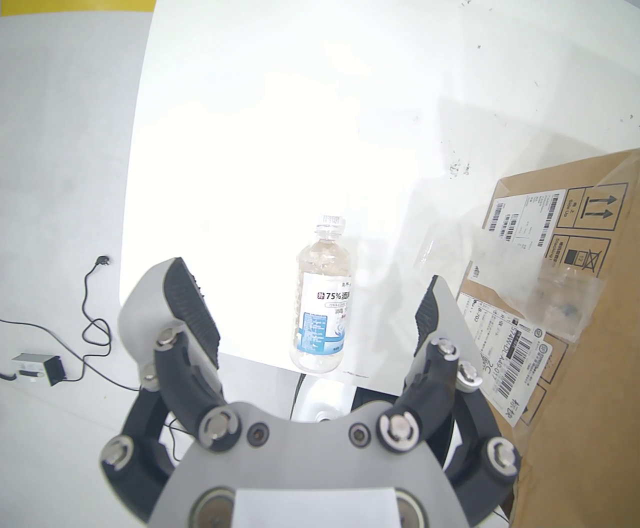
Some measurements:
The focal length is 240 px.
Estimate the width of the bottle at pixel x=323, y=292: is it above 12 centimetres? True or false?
false
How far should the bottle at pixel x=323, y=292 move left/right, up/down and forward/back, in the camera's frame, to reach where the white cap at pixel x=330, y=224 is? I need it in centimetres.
right 1 / up 7 / forward 1
